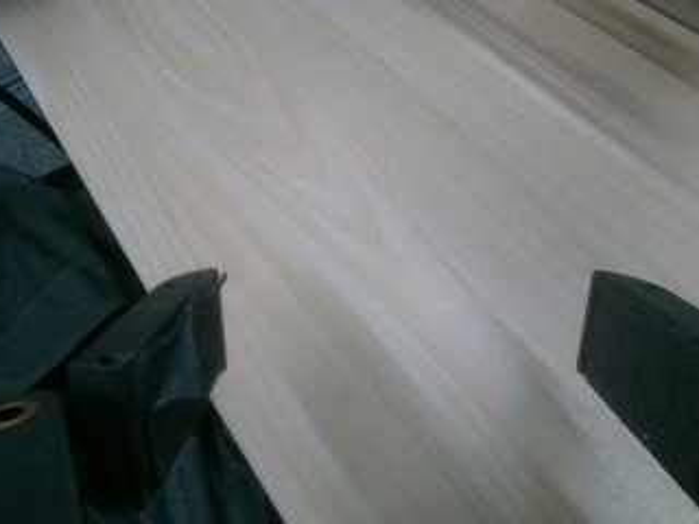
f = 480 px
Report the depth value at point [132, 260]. Approx. 0.146 meters.
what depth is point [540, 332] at Approx. 0.123 meters.
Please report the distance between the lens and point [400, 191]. Approx. 0.145 meters.
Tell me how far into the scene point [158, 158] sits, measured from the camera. Approx. 0.162 meters.
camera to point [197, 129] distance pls Approx. 0.166 meters.
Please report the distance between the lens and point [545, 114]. Approx. 0.152 meters.
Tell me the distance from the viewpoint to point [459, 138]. Approx. 0.152 meters.
